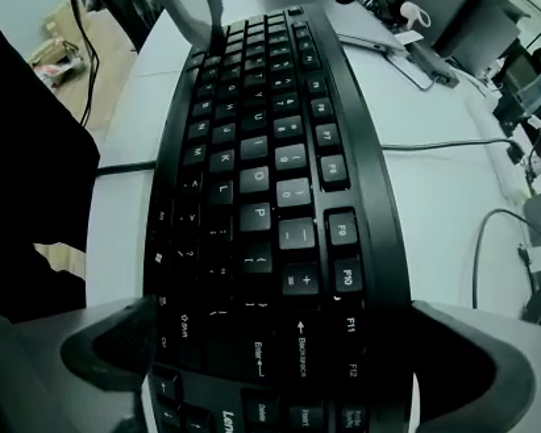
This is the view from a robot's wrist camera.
measured distance the spot at pixel x=363, y=69 to the keyboard seen at x=259, y=183: 28.1 centimetres
the keyboard seen at x=259, y=183 observed depth: 10.6 centimetres
closest between the spot at pixel x=454, y=220 and the spot at pixel x=363, y=69: the spot at pixel x=454, y=220
depth reading for the spot at pixel x=141, y=216: 13.7 centimetres
deeper object, the spot at pixel x=391, y=129 vs the spot at pixel x=284, y=202: the spot at pixel x=391, y=129
farther object (the spot at pixel x=311, y=233 | the spot at pixel x=420, y=196): the spot at pixel x=420, y=196
